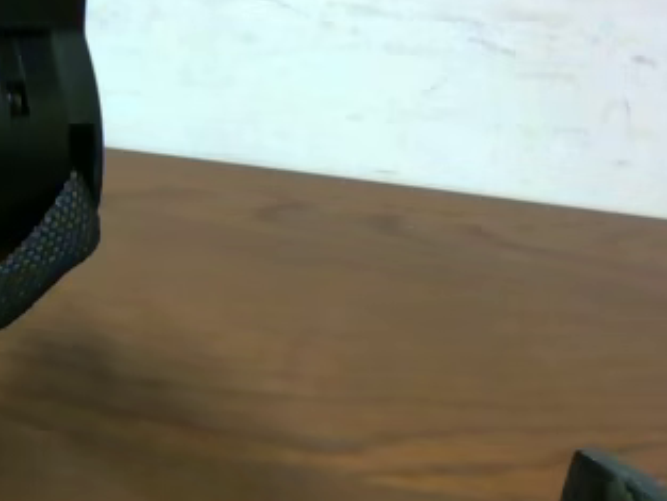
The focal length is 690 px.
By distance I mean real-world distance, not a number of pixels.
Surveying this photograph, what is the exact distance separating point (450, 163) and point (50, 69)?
508 millimetres

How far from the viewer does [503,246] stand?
541mm

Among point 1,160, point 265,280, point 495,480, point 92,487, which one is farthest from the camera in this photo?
point 265,280

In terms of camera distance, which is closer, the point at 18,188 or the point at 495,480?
the point at 18,188

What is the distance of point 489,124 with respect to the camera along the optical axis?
0.58 metres

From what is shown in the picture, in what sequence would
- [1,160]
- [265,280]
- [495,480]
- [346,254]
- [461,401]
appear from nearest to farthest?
1. [1,160]
2. [495,480]
3. [461,401]
4. [265,280]
5. [346,254]

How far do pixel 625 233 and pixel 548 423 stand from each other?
269 mm

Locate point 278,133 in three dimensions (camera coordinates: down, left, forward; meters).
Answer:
(-0.097, 0.048, 0.578)

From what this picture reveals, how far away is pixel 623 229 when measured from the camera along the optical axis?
1.975 ft

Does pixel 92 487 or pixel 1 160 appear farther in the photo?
pixel 92 487

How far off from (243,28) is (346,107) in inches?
4.05

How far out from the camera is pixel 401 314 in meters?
0.44

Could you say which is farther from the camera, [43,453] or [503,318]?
[503,318]

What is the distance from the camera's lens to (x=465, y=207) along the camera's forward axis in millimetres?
590

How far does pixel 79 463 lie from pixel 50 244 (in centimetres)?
20.4

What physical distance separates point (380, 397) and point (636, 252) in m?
0.29

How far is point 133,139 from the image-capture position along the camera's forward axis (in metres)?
0.58

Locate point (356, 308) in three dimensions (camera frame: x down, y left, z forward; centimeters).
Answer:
(3.6, -1.3, 43.6)

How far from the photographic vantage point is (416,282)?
47.6cm

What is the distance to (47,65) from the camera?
0.11 meters

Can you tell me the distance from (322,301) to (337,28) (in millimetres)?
227

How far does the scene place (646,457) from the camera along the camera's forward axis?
14.58 inches

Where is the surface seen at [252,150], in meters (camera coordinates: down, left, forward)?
(-0.084, 0.070, 0.584)
